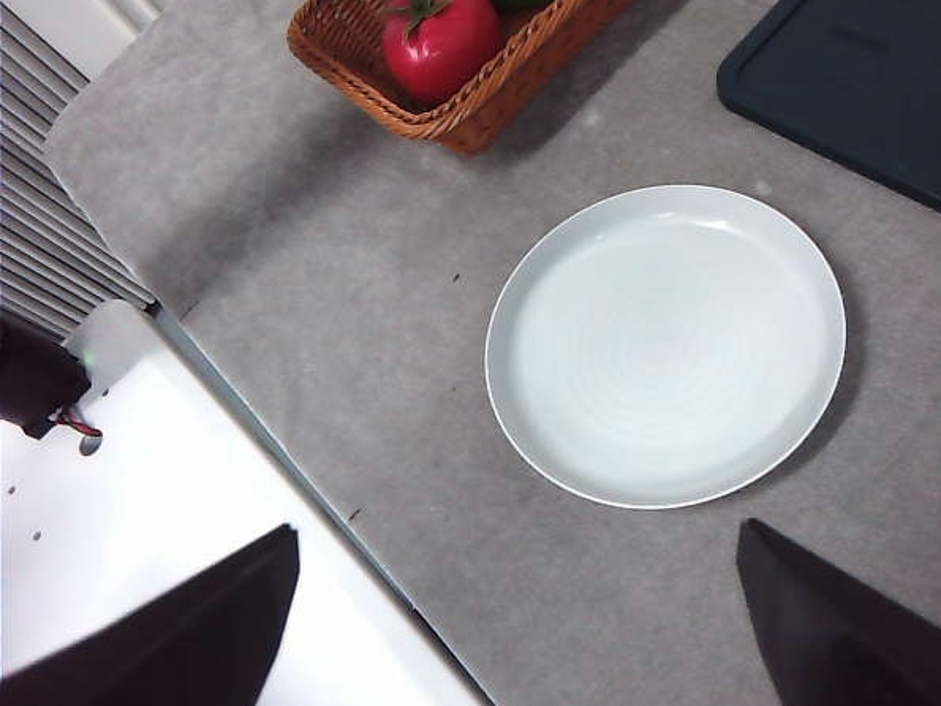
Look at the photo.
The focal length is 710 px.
Tell me the along-axis distance from the gripper's tips to the plate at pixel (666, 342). 0.260 m
how far ahead of the gripper tips is the dark tray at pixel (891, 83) along its axis 0.327 m
How should the TCP move, along its own three axes, to reach the tomato at pixel (440, 38)? 0.051 m to the left, 0.106 m up, 0.412 m forward
For the hand to aim right at the dark tray, up or down according to its camera? up
Which way is the plate, left or right of the gripper jaws? right
Find the left/right offset of the dark tray relative to the tips of the gripper. 0.208 m to the right
